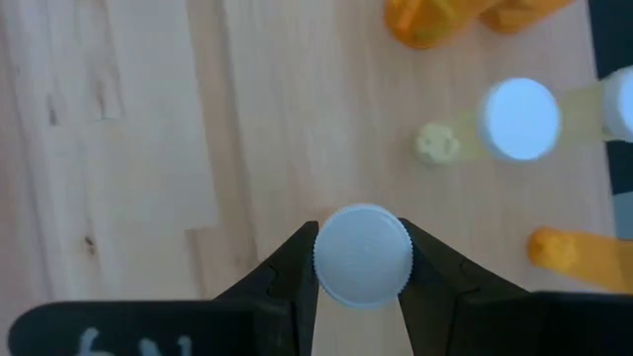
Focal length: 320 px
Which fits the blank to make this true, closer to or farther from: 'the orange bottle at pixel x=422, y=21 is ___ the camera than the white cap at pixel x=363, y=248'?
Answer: Farther from.
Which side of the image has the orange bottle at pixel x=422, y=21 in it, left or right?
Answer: Right.
